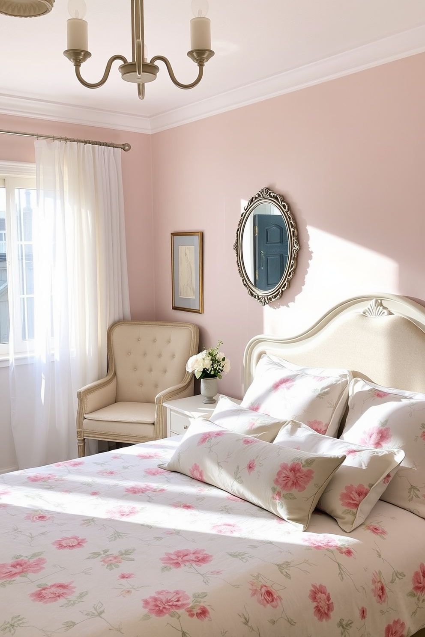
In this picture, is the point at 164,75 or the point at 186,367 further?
the point at 186,367

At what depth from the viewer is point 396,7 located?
8.11ft

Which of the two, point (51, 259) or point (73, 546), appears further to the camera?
point (51, 259)

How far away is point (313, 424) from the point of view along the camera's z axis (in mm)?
2711

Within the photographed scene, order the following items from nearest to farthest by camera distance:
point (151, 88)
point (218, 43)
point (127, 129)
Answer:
point (218, 43)
point (151, 88)
point (127, 129)

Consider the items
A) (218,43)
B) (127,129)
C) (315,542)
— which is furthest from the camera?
(127,129)

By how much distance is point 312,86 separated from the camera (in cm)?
322

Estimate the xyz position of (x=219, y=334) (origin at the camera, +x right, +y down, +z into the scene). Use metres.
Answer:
(0.05, 0.11, 4.08)

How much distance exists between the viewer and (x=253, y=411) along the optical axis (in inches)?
116

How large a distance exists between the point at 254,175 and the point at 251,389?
4.57 ft

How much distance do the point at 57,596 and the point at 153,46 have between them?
2549mm

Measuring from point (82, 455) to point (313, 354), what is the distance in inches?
71.9

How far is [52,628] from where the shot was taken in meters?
1.54

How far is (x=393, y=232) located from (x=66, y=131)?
2.54 meters

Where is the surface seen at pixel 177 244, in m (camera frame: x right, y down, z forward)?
(-0.27, -0.56, 4.41)

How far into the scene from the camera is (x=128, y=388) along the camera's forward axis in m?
4.34

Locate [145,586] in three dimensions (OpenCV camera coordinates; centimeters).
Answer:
(-20, 80, 173)

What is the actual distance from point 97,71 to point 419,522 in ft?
9.47

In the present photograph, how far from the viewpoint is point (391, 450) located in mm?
2271

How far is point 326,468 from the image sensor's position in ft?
7.04

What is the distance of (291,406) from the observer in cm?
282

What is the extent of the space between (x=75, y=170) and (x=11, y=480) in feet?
7.70

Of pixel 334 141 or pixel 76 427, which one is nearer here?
pixel 334 141
